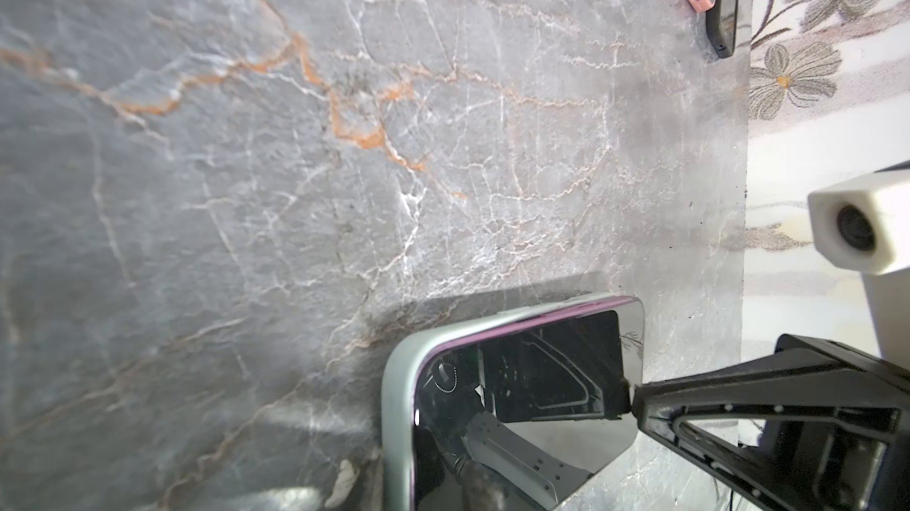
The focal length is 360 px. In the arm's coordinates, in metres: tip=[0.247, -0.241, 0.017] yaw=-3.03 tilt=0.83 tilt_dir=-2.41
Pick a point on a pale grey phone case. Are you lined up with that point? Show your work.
Pale grey phone case: at (396, 456)
Spot straight below the gripper: (415, 479)
Gap right in the picture ≈ -0.005 m
Gap up in the picture ≈ 0.008 m
Picture right, in the arm's axes = (cos(yaw), sin(yaw)) = (cos(-3.03), sin(-3.03)) = (-0.994, -0.111)
Picture up, in the arm's axes = (-sin(yaw), cos(yaw)) = (0.111, -0.994)
Move = gap right × picture right + gap up × picture up = -0.005 × (-0.994, -0.111) + 0.008 × (0.111, -0.994) = (0.006, -0.007) m
Target = tip + move = (0.247, -0.241) + (0.006, -0.007) = (0.253, -0.248) m
Distance to move = √(0.006² + (-0.007)²) = 0.009 m
Lined up (within 0.02 m)? 0.009 < 0.02, so yes
